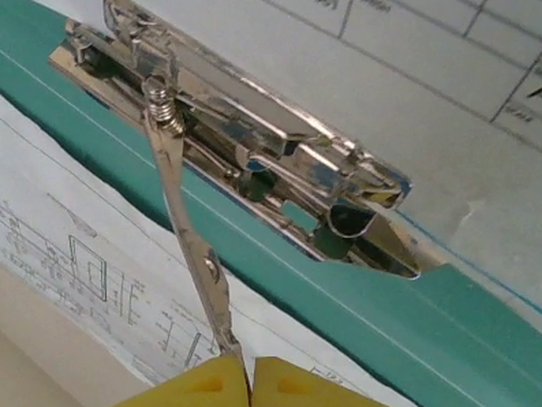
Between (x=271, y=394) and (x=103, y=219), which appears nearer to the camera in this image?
(x=271, y=394)

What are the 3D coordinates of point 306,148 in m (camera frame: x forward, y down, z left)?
(0.108, -0.011, -0.007)

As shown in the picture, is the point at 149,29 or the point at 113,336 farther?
the point at 113,336

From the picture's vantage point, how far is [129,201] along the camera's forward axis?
6.92 inches

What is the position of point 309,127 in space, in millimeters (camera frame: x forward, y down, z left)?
(104, -15, -7)

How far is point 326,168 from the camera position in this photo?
109mm

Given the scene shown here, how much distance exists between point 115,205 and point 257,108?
3.64 inches

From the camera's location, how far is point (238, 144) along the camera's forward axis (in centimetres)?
11.9

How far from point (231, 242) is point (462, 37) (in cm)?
9.5

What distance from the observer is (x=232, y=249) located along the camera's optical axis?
15.8cm

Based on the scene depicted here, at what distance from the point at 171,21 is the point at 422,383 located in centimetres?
11.2

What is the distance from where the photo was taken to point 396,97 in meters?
0.088

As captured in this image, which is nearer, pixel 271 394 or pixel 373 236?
pixel 271 394

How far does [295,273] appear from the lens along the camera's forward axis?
147 mm

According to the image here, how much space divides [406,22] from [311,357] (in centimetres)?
12.4

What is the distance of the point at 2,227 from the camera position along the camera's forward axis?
28.5 centimetres

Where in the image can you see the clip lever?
[178, 206]

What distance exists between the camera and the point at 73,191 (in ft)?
0.646
